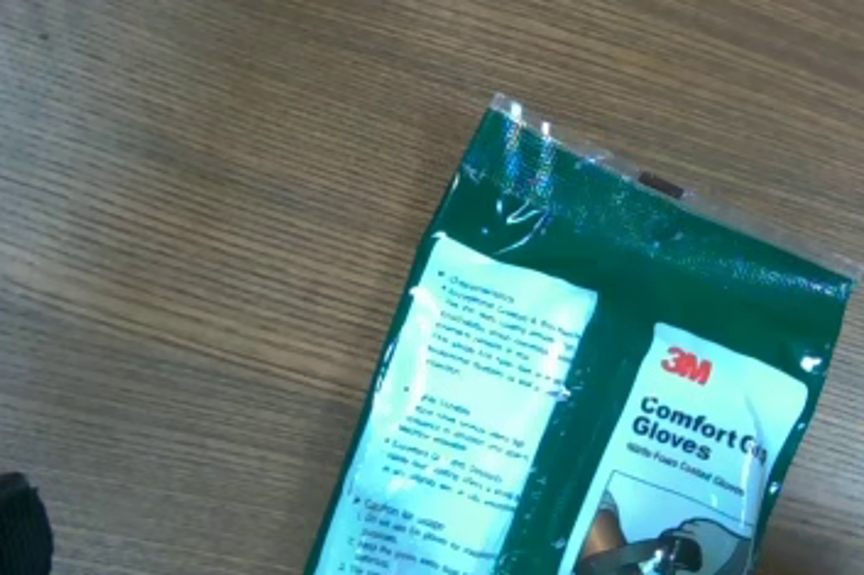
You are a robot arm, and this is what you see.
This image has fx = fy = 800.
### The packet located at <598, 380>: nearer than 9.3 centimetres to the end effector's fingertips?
no

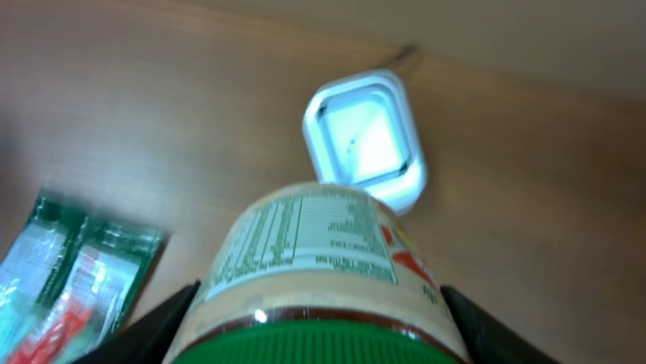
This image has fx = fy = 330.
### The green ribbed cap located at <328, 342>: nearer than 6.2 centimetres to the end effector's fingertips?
yes

